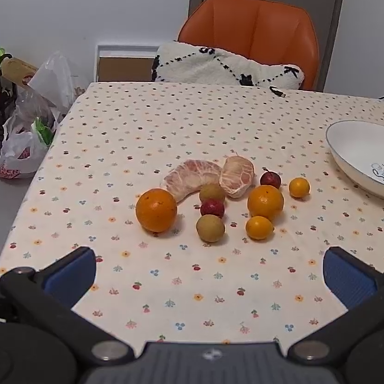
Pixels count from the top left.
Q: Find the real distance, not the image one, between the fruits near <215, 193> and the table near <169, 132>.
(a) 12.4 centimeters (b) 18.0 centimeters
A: b
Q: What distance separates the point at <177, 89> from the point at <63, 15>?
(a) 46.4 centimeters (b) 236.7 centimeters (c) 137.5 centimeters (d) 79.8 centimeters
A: c
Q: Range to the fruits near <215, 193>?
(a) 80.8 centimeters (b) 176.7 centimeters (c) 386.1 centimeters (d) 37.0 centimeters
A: d
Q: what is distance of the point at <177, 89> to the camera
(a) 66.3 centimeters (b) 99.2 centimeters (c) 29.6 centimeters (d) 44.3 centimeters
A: a
